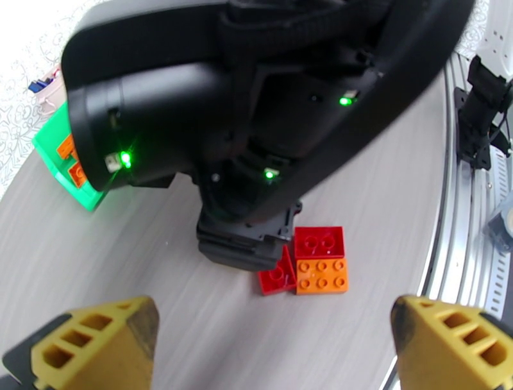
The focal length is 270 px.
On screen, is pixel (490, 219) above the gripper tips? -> yes
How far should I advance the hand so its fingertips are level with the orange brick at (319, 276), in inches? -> 4.4
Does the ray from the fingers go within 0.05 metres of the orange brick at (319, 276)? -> no
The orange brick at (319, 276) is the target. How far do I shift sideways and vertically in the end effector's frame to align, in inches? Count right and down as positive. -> (1.8, 3.8)
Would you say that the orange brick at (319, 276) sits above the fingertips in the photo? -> yes
